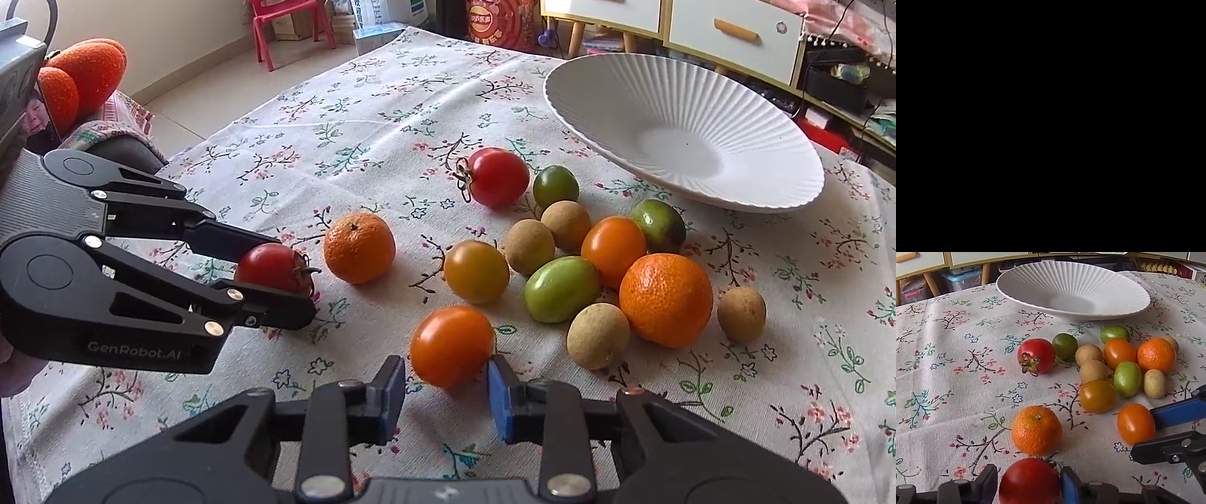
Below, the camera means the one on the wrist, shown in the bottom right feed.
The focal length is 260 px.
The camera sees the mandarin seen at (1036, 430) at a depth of 16.8 centimeters.
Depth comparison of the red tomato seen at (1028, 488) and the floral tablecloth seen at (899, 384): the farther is the floral tablecloth.
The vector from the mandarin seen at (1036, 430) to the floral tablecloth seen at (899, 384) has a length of 16.6 centimeters.
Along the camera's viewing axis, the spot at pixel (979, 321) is 32.4 centimeters out.
